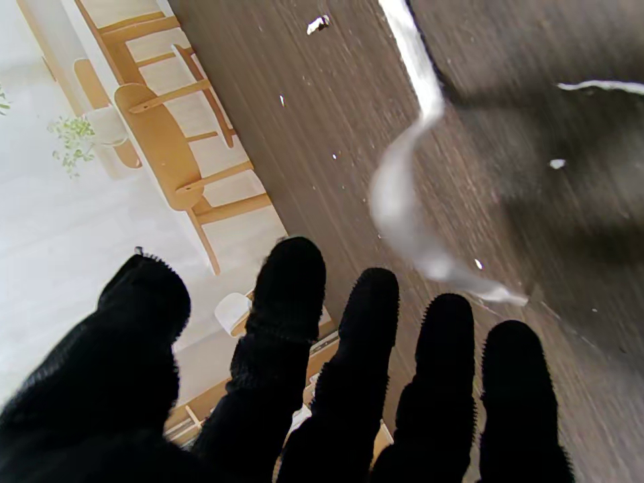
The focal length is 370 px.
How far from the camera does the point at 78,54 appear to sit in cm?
42.8

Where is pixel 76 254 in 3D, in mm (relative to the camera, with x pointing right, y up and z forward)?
(-285, -15, 418)

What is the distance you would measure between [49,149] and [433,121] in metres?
0.439

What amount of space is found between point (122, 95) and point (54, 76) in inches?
2.94

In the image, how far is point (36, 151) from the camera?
0.410 metres

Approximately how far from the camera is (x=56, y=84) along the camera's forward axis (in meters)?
0.418

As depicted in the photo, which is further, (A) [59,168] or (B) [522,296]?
(A) [59,168]

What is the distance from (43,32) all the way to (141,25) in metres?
0.106

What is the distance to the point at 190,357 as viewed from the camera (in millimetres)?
450

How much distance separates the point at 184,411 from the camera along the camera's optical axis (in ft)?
1.460

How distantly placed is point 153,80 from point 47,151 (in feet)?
0.478

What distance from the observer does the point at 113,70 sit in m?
0.433

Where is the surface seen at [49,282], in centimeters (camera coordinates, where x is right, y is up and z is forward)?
(-31.2, -4.7, 41.0)

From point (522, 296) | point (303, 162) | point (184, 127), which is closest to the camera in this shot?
point (522, 296)

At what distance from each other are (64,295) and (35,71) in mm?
256

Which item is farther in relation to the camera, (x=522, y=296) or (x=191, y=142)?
(x=191, y=142)

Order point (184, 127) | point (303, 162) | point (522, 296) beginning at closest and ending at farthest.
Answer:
point (522, 296) < point (303, 162) < point (184, 127)

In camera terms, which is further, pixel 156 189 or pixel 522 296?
pixel 156 189

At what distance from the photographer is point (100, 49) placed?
1.417 feet

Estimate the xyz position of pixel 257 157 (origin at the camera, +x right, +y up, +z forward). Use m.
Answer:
(-0.076, 0.098, 0.440)

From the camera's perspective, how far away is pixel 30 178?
1.334 feet

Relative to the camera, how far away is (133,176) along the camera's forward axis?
17.02 inches

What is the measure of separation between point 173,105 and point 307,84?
0.876ft
